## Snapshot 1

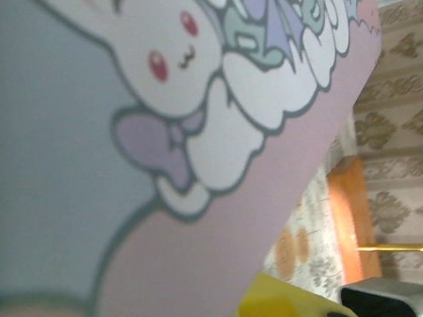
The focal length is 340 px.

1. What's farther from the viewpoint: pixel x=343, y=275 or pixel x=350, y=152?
pixel x=350, y=152
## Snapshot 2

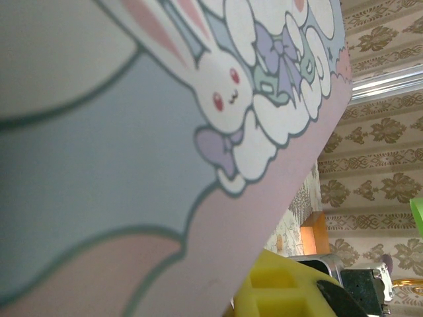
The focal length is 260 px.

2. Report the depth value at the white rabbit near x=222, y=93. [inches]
about 2.3 inches
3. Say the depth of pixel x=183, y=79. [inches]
about 2.1 inches
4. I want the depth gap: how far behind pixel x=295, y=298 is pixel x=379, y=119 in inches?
about 22.6 inches
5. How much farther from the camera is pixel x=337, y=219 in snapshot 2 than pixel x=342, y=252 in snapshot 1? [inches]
8.5 inches
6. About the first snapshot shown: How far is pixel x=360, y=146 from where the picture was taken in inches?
about 24.7 inches
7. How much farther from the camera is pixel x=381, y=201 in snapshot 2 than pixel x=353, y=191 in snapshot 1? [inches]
6.6 inches
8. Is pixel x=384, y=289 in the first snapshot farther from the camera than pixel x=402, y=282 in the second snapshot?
no
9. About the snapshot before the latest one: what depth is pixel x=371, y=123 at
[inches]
about 24.6 inches
